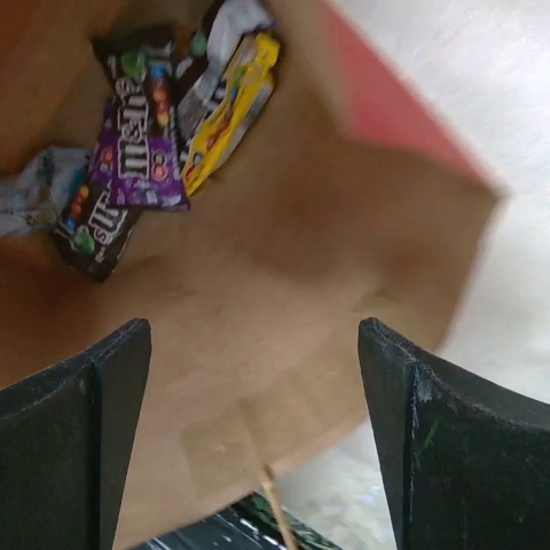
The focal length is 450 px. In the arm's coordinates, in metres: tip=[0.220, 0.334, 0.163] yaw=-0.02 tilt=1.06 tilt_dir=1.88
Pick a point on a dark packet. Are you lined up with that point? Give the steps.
Dark packet: pixel (139, 136)
Spot straight below the gripper: (374, 322)
Offset right in the image ≈ -0.155 m
Offset up in the image ≈ 0.134 m
Image right, in the arm's axes = (cos(yaw), sin(yaw)) = (cos(-0.02), sin(-0.02)) = (1.000, -0.020)
Image up, in the arm's axes = (-sin(yaw), cos(yaw)) = (0.020, 1.000)
Move = offset right × image right + offset up × image up = -0.155 × (1.000, -0.020) + 0.134 × (0.020, 1.000) = (-0.152, 0.137) m
Target = tip + move = (0.220, 0.334) + (-0.152, 0.137) = (0.068, 0.471) m
Distance to move = √((-0.152)² + 0.137²) = 0.205 m
Lined up (within 0.02 m)? 0.205 ≥ 0.02, so no
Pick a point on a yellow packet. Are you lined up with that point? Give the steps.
Yellow packet: pixel (248, 77)
Spot straight below the gripper: (374, 322)
Offset right in the image ≈ -0.065 m
Offset up in the image ≈ 0.155 m
Image right, in the arm's axes = (cos(yaw), sin(yaw)) = (cos(-0.02), sin(-0.02)) = (1.000, -0.020)
Image up, in the arm's axes = (-sin(yaw), cos(yaw)) = (0.020, 1.000)
Move = offset right × image right + offset up × image up = -0.065 × (1.000, -0.020) + 0.155 × (0.020, 1.000) = (-0.062, 0.156) m
Target = tip + move = (0.220, 0.334) + (-0.062, 0.156) = (0.158, 0.490) m
Distance to move = √((-0.062)² + 0.156²) = 0.168 m
Lined up (within 0.02 m)? 0.168 ≥ 0.02, so no
